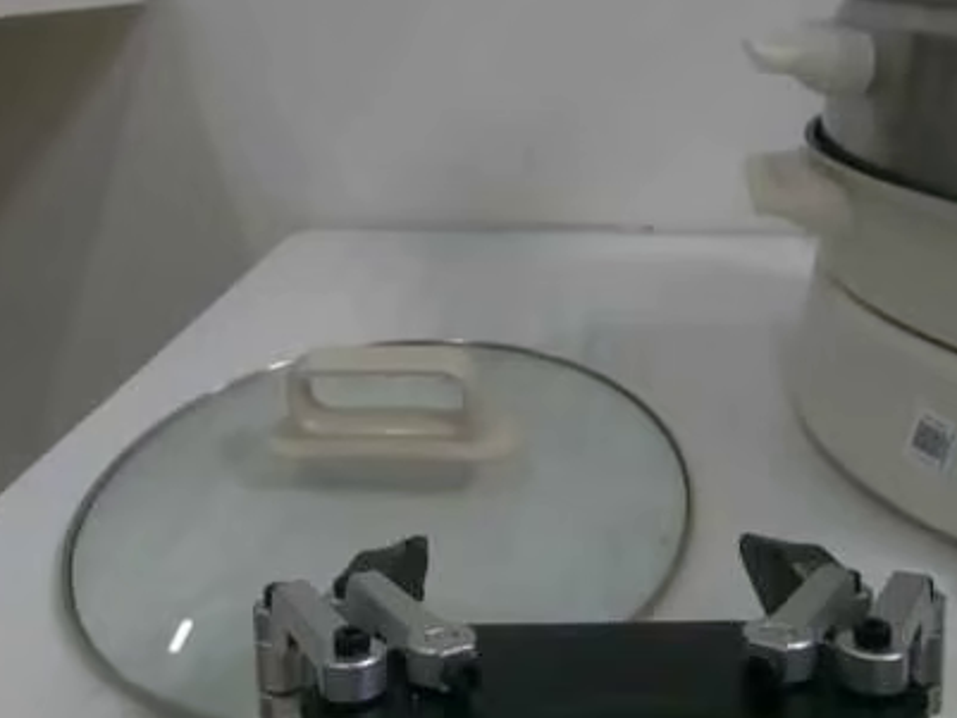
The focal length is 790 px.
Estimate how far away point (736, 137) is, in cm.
66.6
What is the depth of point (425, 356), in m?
0.35
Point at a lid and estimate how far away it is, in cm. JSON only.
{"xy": [478, 447], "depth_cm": 35.7}
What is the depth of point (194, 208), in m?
0.72
